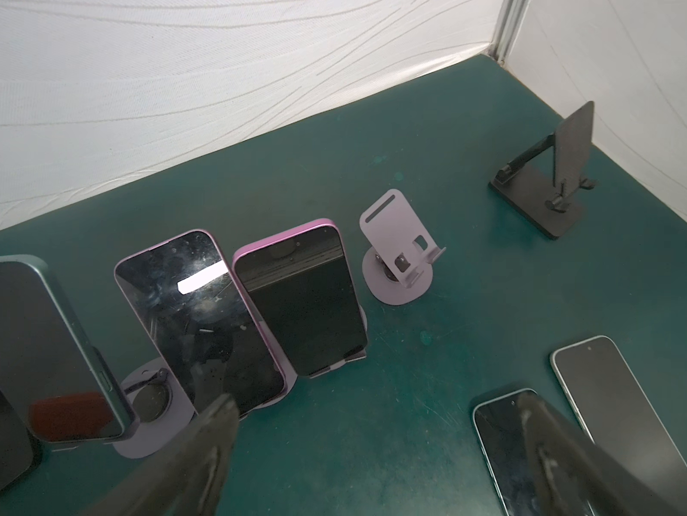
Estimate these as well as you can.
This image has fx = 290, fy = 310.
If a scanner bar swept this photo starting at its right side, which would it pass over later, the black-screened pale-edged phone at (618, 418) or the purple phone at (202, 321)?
The purple phone.

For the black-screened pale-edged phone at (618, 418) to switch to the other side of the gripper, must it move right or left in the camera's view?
Left.

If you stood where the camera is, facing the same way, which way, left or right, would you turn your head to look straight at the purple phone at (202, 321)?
Left.

